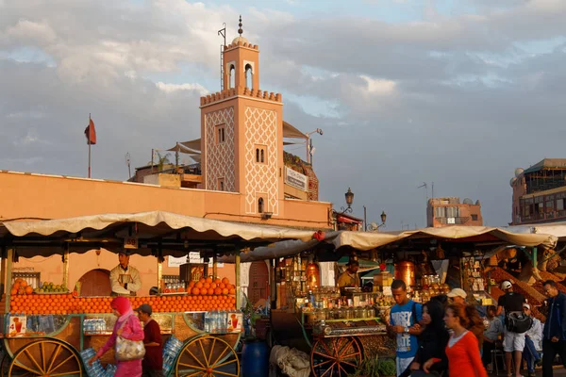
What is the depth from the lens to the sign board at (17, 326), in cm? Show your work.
Edges: (17, 315), (17, 336)
Actual span across the line of sight ≈ 25.6 cm
Apparent span = 336 − 315 = 21 px
Focal length ≈ 800 px
Distance = focal length × actual span / apparent span = 800 × 25.6 / 21 = 975.2 cm
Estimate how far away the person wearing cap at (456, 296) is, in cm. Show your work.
Edges: (446, 295), (467, 295)
Actual span across the line of sight ≈ 24.1 cm
Apparent span = 467 − 446 = 21 px
Distance = focal length × actual span / apparent span = 800 × 24.1 / 21 = 918.1 cm
